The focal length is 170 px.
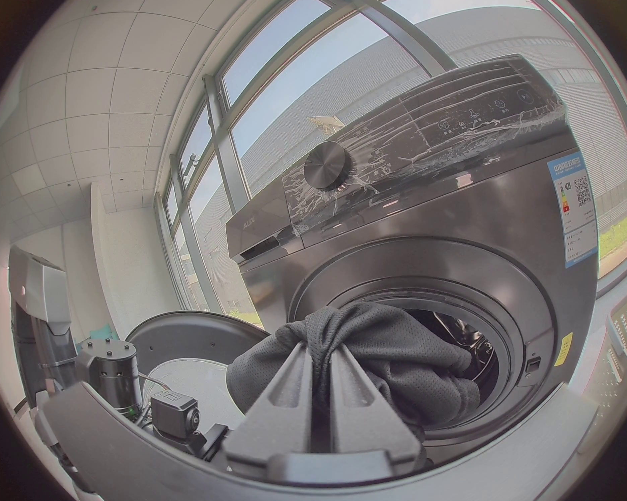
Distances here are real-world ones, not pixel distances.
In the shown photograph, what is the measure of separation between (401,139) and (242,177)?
4.722 ft

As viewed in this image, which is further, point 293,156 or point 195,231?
point 195,231

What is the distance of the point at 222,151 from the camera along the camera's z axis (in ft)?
4.029

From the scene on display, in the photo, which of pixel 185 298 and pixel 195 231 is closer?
pixel 195 231

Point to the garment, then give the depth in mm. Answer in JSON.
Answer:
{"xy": [396, 347], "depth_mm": 75}

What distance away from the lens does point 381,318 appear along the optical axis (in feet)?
0.268

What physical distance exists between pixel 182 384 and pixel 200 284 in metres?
2.258

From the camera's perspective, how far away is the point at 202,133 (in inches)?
61.51

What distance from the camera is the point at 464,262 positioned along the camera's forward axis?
0.142 metres

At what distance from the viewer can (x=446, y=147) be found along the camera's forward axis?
0.388 ft

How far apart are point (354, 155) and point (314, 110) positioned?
988 mm

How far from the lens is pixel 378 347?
76 millimetres

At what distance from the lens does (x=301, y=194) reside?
22.6 cm

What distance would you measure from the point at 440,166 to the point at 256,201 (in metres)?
0.273

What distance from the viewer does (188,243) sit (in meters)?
2.092

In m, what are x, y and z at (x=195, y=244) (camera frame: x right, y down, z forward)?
(-1.645, -0.080, 2.140)

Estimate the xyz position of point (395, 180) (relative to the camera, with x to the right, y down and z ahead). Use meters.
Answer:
(0.081, -0.069, 0.155)

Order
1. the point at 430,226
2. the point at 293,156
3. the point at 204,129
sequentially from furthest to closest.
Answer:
the point at 204,129
the point at 293,156
the point at 430,226
